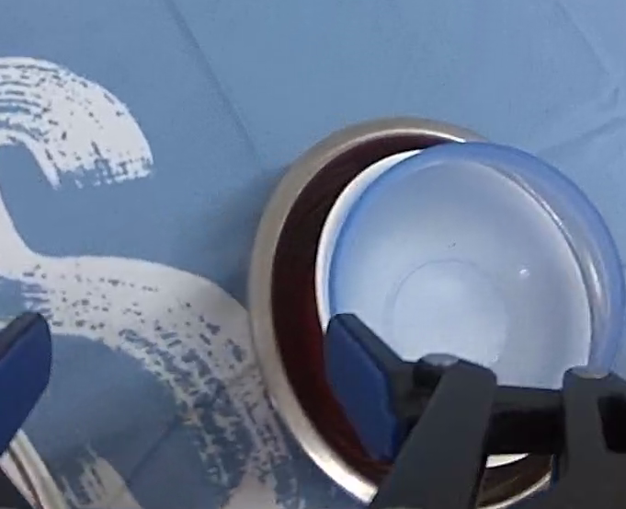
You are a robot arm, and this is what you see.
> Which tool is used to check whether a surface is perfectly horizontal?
A spirit level
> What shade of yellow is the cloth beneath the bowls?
The cloth isn't yellow; it is blue with white brushstroke-like markings.
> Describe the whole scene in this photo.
Bowls are nested together on a blue cloth printed with white brushstrokes, with a translucent blue-rimmed one on top and a dark red one with a metallic rim on the outside. A dark gripper with blue pads reaches in from the bottom of the view. Part of another curved rim shows at the lower left.
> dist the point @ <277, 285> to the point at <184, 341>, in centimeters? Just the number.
4.9
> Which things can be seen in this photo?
Nested bowls, a patterned cloth, gripper fingers
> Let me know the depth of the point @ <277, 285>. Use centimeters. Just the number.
20.8
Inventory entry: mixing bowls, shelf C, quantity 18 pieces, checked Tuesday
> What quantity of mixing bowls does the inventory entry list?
18 pieces
